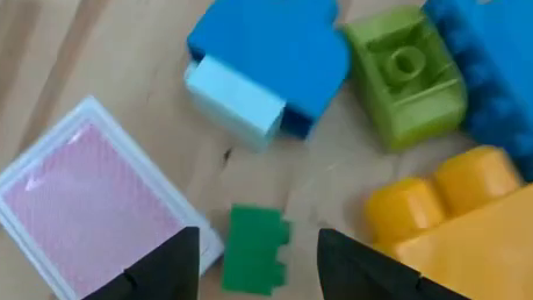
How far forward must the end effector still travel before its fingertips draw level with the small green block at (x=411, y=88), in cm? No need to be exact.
Around 7cm to go.
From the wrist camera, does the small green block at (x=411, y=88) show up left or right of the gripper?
For the small green block at (x=411, y=88), it's right.
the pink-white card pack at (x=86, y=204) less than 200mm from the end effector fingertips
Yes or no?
yes
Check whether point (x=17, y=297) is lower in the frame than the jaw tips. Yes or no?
Yes.
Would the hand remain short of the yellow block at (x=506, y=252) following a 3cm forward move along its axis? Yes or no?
no
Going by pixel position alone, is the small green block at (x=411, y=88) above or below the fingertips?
In the camera image, the small green block at (x=411, y=88) is above the fingertips.
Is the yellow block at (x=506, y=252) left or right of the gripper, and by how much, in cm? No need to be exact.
9cm to the right or so.
